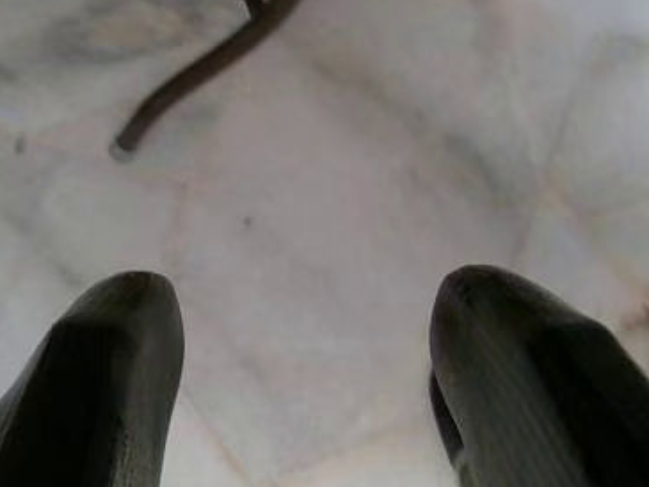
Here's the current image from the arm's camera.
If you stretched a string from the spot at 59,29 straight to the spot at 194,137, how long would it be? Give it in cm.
21.4 centimetres

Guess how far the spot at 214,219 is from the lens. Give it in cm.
72.0 centimetres

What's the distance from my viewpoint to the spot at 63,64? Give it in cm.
78.3 centimetres

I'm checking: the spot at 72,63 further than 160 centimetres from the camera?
no

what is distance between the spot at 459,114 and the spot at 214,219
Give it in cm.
25.5 centimetres

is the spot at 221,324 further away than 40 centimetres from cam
yes

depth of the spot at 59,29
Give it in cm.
78.7 centimetres

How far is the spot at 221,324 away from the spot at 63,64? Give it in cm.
34.5 centimetres

